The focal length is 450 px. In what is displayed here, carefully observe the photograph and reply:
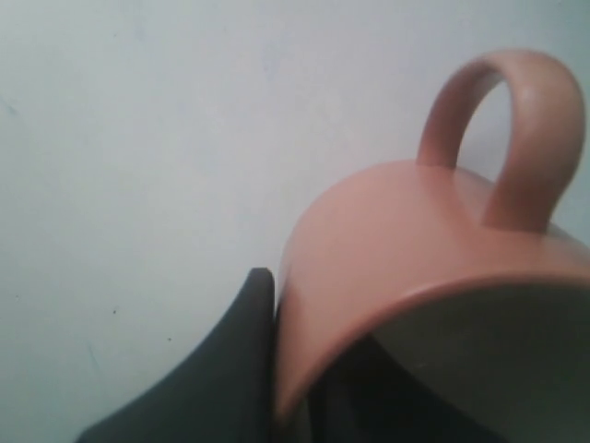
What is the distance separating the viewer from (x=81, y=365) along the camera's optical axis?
0.621ft

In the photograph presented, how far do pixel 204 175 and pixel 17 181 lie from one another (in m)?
0.073

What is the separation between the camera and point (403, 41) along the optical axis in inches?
6.59

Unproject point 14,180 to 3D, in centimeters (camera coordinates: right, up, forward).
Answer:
(-10.9, 0.9, 17.9)

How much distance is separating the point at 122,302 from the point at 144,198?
0.143 feet

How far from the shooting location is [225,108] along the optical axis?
17.2 centimetres

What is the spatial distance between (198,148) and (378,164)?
0.068 meters

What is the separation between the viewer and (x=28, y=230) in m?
0.181

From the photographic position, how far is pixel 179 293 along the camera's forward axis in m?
0.184

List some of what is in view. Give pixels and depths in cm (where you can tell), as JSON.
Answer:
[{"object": "pink mug", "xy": [405, 231]}, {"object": "white table", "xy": [138, 137], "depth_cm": 17.5}]

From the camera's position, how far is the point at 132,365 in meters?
0.189

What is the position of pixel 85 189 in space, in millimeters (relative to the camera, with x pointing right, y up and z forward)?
(-81, 5, 178)

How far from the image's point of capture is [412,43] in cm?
16.7

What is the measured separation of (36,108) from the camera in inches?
6.85

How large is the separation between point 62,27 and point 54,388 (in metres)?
0.144
